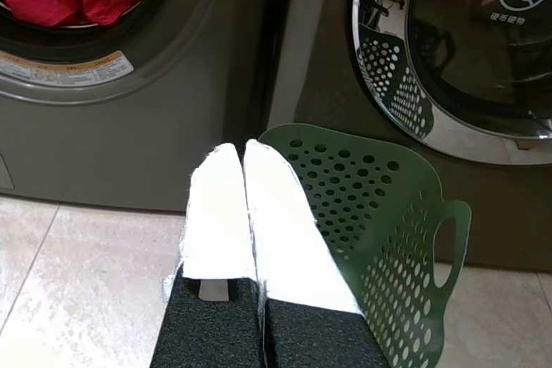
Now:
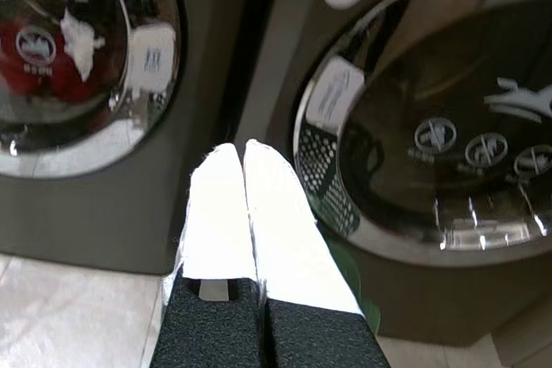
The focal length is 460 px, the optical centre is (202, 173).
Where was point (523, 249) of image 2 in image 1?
out of view
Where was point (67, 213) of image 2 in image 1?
[111, 146]
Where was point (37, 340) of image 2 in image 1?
[91, 284]
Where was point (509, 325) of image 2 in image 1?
out of view
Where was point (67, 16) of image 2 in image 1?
out of view
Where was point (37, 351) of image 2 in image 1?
[91, 294]
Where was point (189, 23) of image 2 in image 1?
out of view
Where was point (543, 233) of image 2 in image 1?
out of view
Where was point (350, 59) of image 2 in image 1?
out of view
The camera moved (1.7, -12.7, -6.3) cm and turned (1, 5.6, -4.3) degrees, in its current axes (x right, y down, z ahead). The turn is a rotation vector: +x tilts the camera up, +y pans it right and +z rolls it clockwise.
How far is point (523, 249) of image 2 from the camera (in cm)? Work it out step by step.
In image 1: out of view, so can't triangulate
Depth by eye ≈ 74.4 cm
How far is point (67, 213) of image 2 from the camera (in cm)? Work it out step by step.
In image 1: (111, 146)
Lens distortion: small
With the camera's turn undone = (111, 146) rotated by (-1, -5.6, 4.3) degrees = (65, 145)
Parallax in y = 145 − 213 = -68 px
Pixels from centre = 145 − 173 = -28 px
Depth = (focal length × move down − pixels from centre × move ahead) / parallax = (460 × (-12.7) − (-28) × (-6.3)) / (-68) = (-5842 − 176.4) / (-68) = -6018.4 / (-68) = 88.5 cm
